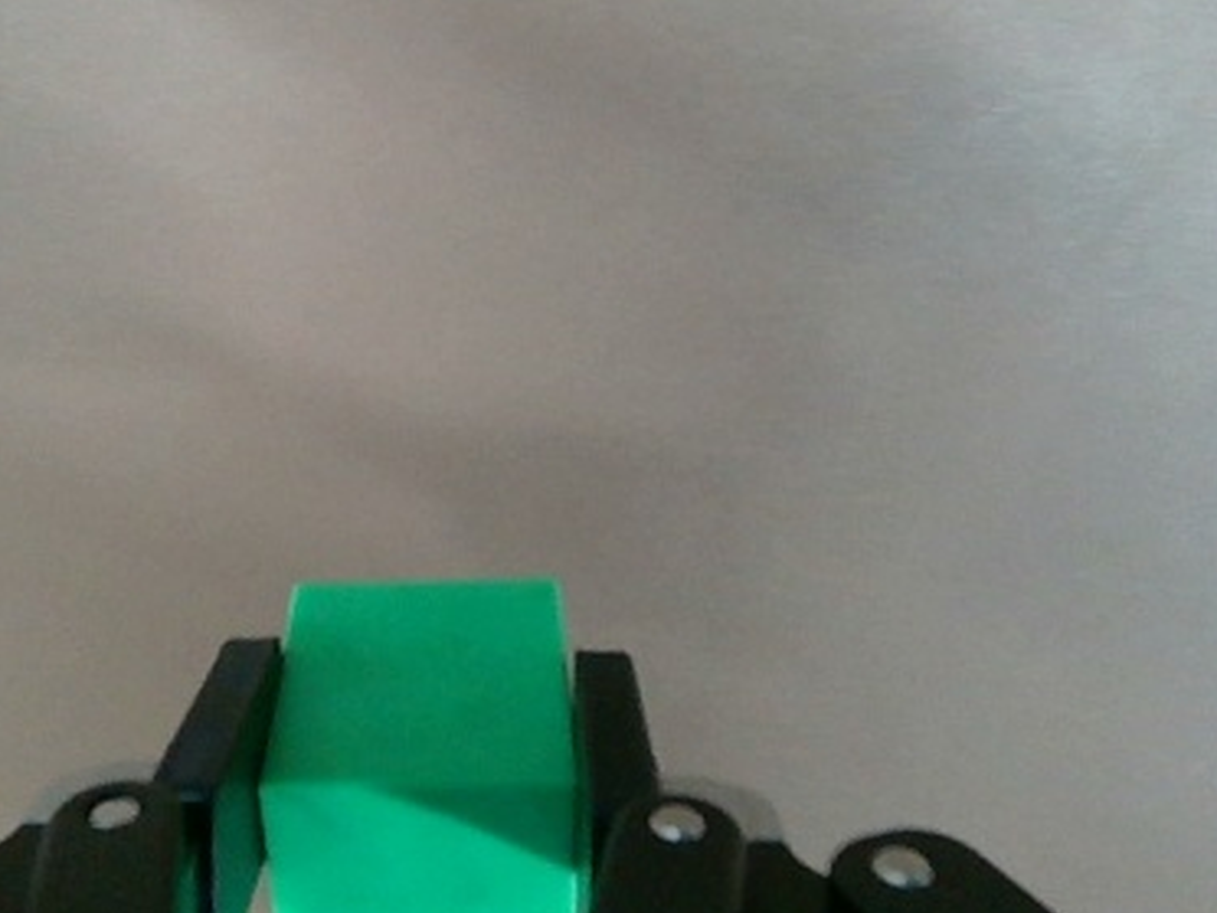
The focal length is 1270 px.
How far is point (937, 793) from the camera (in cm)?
30.2
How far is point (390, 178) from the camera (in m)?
0.240
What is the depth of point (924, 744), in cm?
29.6
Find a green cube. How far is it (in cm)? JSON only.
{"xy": [417, 783], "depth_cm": 13.1}
